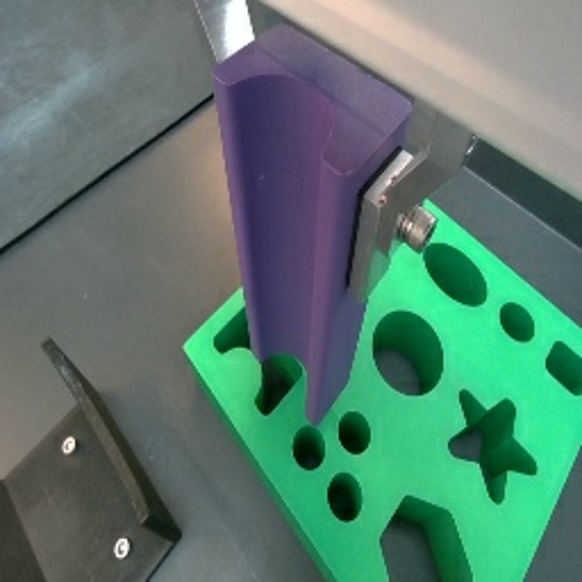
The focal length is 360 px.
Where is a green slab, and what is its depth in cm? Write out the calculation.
Location: (494, 360)
Opposite edges: (279, 501), (563, 317)
Size in the image = sqrt((563 - 279)^2 + (501 - 317)^2) = 338 px
True size ≈ 23.9 cm
Depth = focal length * true size / size in the image = 360 * 23.9 / 338 = 25.5 cm
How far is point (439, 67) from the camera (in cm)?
6.6
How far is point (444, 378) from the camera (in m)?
0.25
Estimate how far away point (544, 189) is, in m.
0.36
